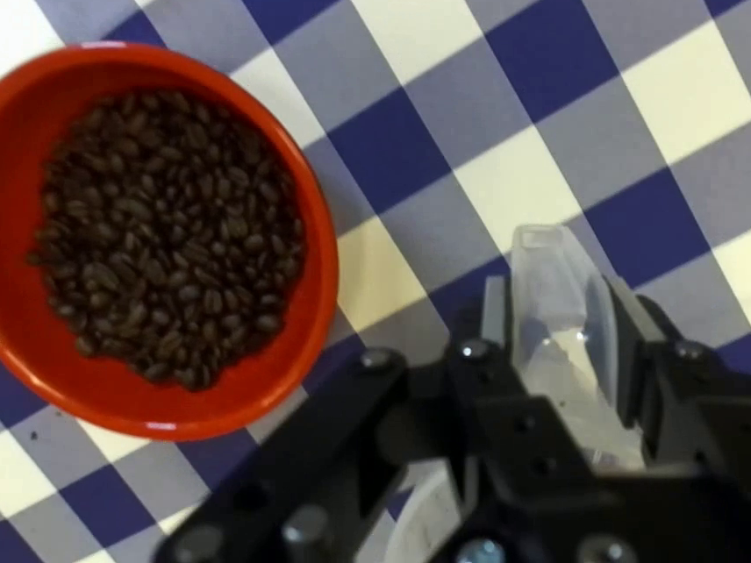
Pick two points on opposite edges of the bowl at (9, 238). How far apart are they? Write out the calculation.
Actual size ≈ 16.7 cm
Edge pixels: (30, 60), (250, 422)
Size in the image = √((250 - 30)² + (422 - 60)²) = 424 px
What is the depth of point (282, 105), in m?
0.298
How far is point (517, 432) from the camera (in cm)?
9.6
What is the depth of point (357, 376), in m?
0.117
